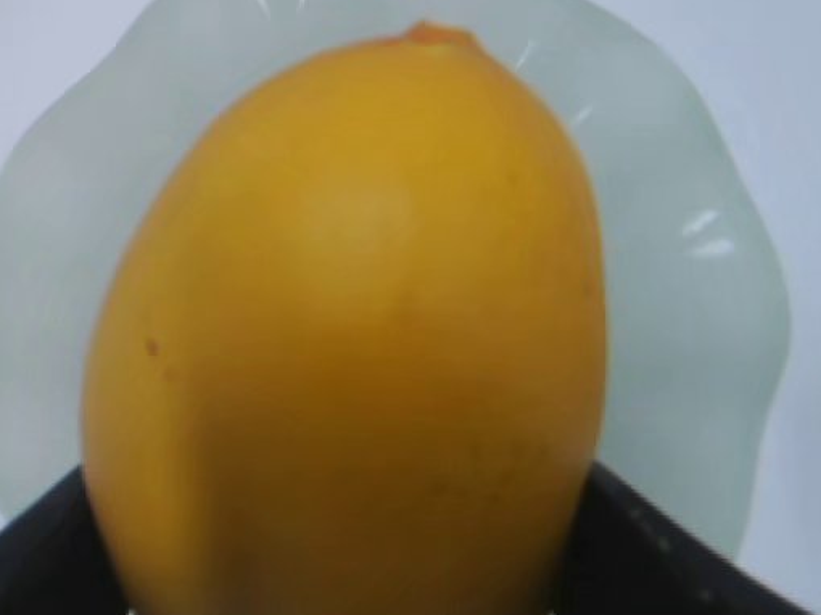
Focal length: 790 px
The up/down offset of the smooth yellow-orange mango near column 345, row 395 from the tool axis, in the gripper's frame, is 4.0 cm up.
